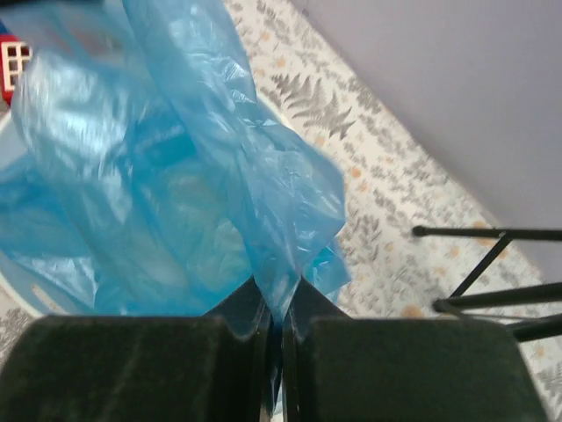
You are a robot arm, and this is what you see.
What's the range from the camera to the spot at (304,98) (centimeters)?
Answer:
I'd estimate 56.4cm.
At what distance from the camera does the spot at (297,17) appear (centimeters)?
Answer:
It's roughly 62.1cm from the lens.
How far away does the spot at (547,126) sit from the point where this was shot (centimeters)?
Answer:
Around 45.7cm.
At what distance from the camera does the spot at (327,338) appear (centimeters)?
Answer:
Depth: 3.3cm.
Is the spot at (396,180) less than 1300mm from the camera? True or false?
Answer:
True
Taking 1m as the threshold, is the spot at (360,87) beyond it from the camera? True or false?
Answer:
False
